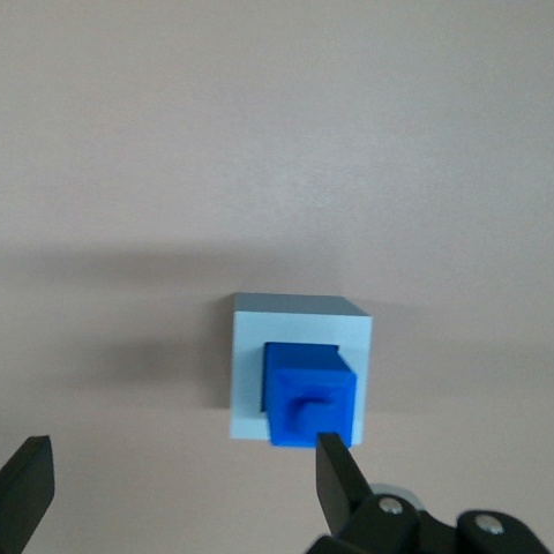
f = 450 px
lateral gap from the jaws to the small bright-blue plastic block at column 309, row 381	Right by 6.1 cm
the small bright-blue plastic block at column 309, row 381 axial distance ahead of gripper	9.1 cm
